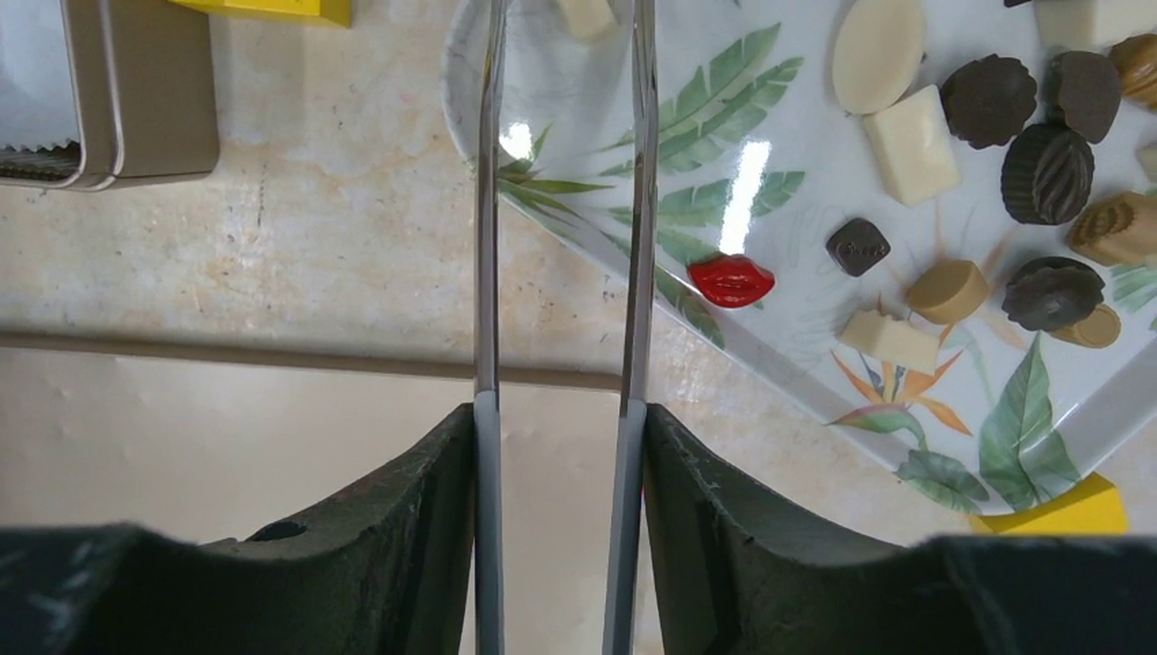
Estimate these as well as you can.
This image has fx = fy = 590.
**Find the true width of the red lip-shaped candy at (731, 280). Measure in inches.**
Something like 0.8 in.

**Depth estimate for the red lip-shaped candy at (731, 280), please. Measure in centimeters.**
Its depth is about 22.6 cm.

